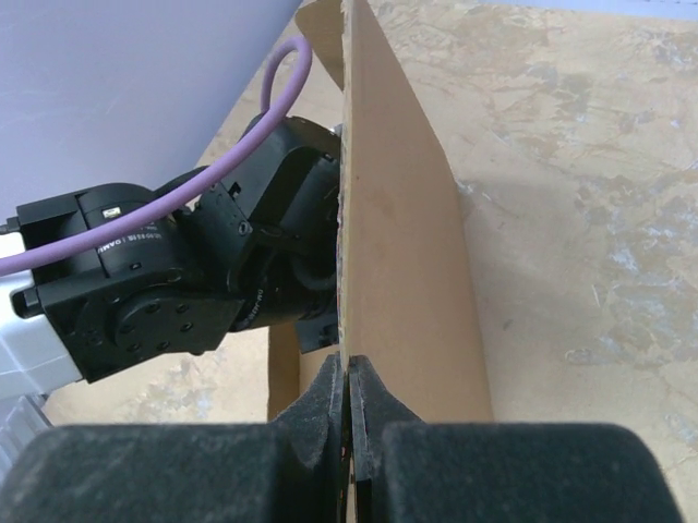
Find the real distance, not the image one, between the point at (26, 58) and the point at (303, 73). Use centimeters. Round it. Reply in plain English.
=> 43 cm
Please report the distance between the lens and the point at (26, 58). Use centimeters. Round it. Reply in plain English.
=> Around 50 cm.
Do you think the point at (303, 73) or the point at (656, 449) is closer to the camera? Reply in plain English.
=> Looks like the point at (303, 73).
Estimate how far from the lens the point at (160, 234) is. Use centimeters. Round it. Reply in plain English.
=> 21 cm from the camera.
